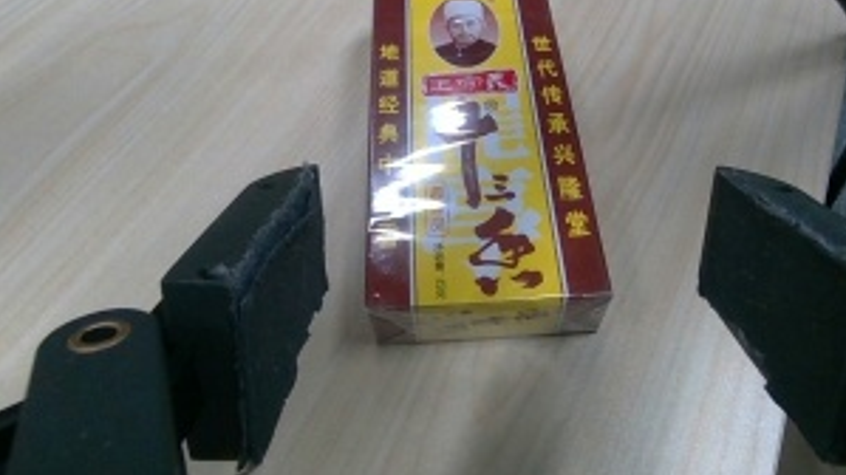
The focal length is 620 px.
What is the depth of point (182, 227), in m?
0.183
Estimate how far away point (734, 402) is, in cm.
15.2
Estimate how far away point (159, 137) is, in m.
0.203
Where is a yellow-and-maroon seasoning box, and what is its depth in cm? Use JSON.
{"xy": [485, 247], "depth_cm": 15.2}
